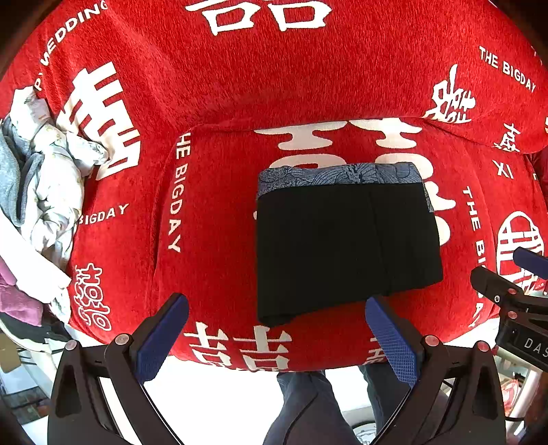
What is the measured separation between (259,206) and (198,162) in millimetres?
213

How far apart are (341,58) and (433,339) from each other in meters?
0.377

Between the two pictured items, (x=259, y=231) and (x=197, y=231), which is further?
(x=197, y=231)

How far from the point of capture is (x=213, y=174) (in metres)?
0.387

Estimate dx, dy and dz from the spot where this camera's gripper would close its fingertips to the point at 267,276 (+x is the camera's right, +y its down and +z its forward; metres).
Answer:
(-0.010, 0.020, 0.133)

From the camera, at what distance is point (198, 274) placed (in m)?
0.347

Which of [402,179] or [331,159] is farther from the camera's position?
[331,159]

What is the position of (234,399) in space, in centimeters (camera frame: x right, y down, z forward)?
(-19.9, 81.0, 78.2)

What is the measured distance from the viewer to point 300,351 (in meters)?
0.318

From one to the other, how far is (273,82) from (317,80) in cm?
7.7

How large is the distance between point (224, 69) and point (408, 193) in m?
0.361

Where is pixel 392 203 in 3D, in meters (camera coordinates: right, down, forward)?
(0.165, -0.042, 0.264)

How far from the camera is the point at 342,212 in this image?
0.264 m

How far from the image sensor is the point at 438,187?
0.328 m

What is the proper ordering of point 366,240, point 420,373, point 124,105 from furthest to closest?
point 124,105 > point 366,240 > point 420,373

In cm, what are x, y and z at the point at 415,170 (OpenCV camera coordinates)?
(21.9, -9.8, 26.9)

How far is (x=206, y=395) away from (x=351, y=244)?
106.6cm

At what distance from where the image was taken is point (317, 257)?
0.842ft

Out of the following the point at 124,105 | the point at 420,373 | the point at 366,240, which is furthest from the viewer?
the point at 124,105

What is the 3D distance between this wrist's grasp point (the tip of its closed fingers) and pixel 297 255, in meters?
0.132

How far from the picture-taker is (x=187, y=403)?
0.789 meters

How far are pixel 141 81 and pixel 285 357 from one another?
61.5 centimetres

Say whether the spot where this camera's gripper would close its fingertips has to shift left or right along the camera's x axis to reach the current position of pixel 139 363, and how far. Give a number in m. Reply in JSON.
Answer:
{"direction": "left", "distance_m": 0.053}

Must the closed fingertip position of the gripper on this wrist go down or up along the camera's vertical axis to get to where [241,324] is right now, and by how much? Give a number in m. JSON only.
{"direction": "down", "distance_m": 0.117}

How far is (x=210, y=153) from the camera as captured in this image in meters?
0.402

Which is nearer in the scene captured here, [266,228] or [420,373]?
[420,373]

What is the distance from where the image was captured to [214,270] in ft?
1.128
